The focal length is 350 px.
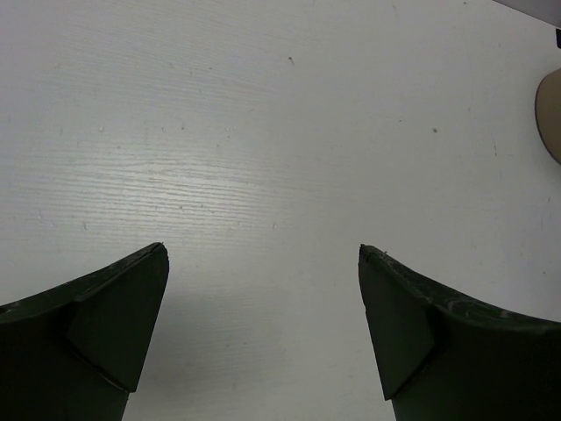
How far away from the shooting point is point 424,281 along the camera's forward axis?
101 mm

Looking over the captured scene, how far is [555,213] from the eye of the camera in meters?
0.506

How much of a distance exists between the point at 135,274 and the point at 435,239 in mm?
385

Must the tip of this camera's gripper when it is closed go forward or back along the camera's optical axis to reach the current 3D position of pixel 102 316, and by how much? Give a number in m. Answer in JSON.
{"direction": "back", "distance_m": 0.057}

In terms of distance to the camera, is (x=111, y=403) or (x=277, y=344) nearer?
(x=111, y=403)

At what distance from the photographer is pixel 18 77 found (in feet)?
0.889

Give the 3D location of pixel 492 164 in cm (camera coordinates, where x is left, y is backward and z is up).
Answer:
(-29.8, -46.5, 6.7)

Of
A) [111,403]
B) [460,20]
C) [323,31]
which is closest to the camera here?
[111,403]

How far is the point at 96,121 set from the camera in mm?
289

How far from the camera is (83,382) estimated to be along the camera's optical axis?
0.084 metres

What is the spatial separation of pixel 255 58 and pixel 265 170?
0.116 m

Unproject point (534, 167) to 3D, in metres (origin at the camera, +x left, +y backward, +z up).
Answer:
(-0.382, -0.498, 0.068)

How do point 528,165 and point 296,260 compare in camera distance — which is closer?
point 296,260

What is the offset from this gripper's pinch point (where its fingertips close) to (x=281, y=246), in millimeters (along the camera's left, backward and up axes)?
(-13, -191, -15)

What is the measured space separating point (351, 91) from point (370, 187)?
0.110 m

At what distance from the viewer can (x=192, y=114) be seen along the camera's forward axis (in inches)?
12.59

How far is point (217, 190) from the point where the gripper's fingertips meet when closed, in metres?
0.183

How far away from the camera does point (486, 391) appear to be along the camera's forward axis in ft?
0.208

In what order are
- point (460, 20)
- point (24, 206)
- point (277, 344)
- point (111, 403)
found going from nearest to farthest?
point (111, 403) < point (24, 206) < point (277, 344) < point (460, 20)

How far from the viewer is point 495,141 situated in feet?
1.548

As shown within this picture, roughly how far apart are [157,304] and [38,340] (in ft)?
0.230

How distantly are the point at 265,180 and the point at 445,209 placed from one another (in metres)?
0.239

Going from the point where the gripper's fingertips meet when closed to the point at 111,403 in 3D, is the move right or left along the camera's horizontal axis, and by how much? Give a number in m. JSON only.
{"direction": "left", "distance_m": 0.042}

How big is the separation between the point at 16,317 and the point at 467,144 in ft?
1.651

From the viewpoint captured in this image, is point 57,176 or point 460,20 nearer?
point 57,176

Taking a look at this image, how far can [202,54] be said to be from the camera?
32.9 centimetres

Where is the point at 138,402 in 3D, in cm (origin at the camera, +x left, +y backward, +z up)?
(11.1, -28.1, -15.5)
